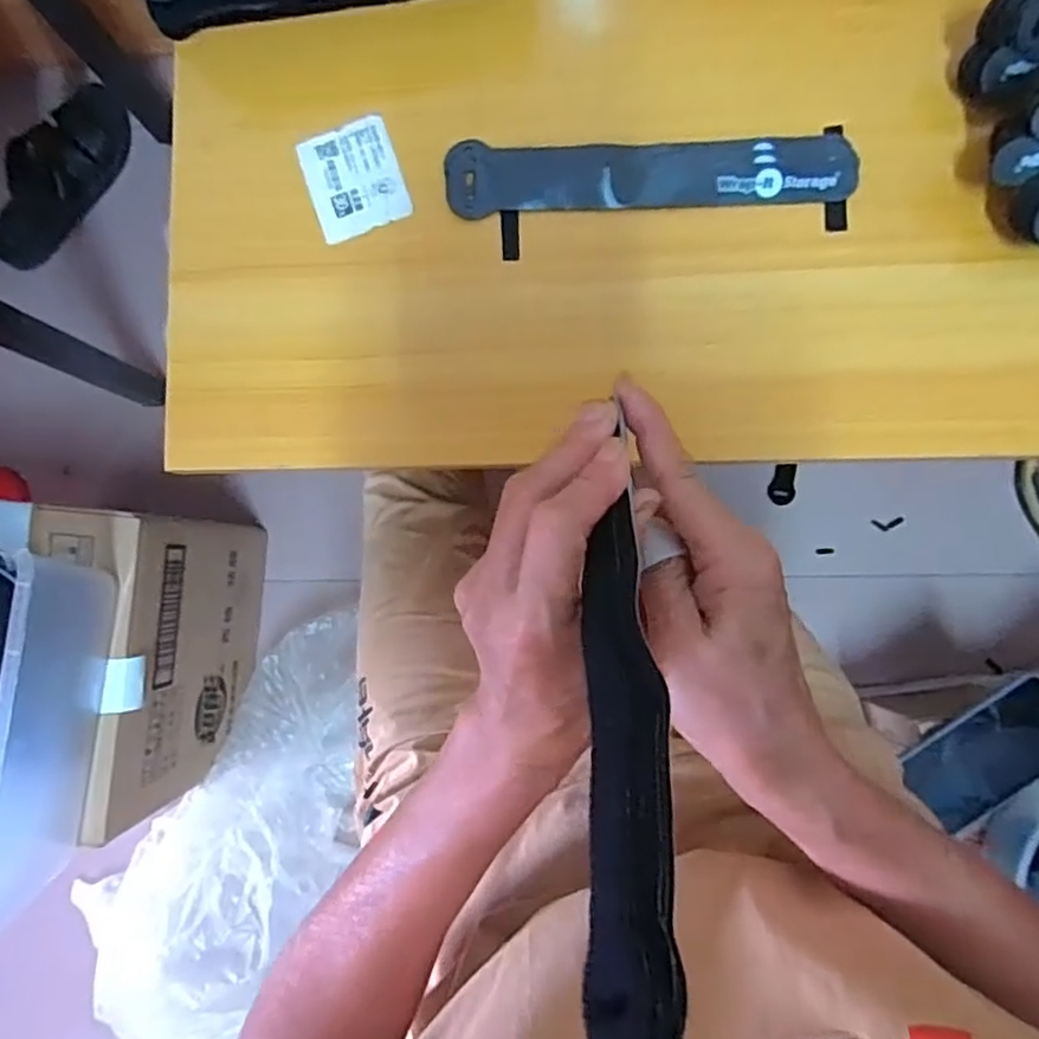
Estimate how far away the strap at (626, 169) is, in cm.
35.7
